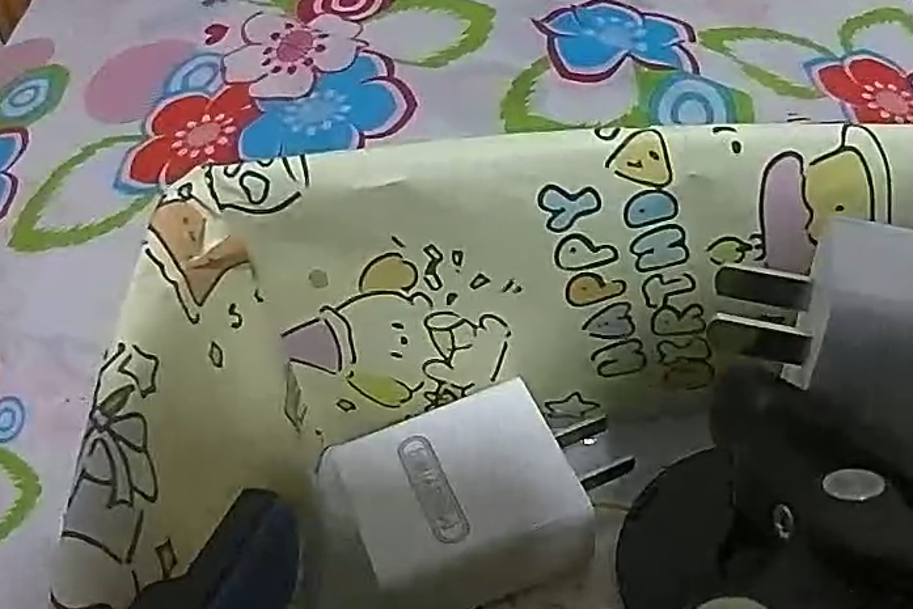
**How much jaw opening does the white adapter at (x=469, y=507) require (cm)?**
Approx. 4.5 cm.

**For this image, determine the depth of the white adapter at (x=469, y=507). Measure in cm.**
Approx. 15.6 cm.

